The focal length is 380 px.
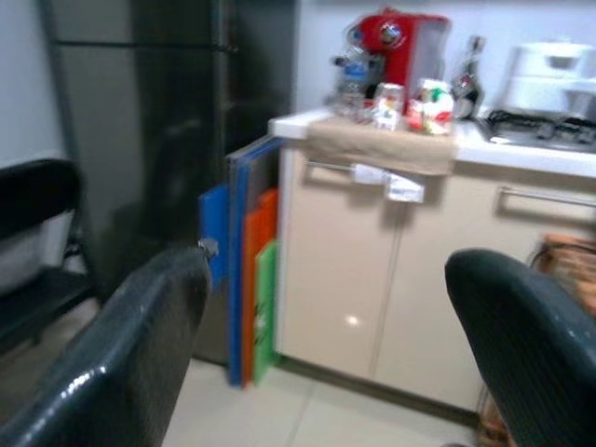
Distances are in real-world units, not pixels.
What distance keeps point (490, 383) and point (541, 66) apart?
3.559 ft

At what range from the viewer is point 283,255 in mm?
1014

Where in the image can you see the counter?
(522, 155)

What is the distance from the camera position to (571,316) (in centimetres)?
6.6

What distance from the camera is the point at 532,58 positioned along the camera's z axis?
3.063ft

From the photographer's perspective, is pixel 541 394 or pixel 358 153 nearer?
pixel 541 394

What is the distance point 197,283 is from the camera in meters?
0.089

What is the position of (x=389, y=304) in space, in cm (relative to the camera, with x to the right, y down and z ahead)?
(21.5, 20.0, 95.3)

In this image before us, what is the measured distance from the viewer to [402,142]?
80.1cm

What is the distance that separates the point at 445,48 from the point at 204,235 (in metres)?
0.888

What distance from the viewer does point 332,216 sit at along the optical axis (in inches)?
36.58

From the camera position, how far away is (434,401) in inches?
41.78

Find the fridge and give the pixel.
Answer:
(178, 140)

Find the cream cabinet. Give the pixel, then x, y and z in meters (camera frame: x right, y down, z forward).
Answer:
(372,280), at (0.170, 0.142, 0.950)

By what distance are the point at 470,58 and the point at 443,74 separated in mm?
86

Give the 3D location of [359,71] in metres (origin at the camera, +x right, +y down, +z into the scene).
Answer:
(0.144, -0.391, 0.976)

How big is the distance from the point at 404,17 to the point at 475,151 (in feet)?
1.532

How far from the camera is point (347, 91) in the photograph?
1.005 meters

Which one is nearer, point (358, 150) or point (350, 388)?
point (358, 150)

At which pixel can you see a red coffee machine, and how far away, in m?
(397, 42), 1.028 m
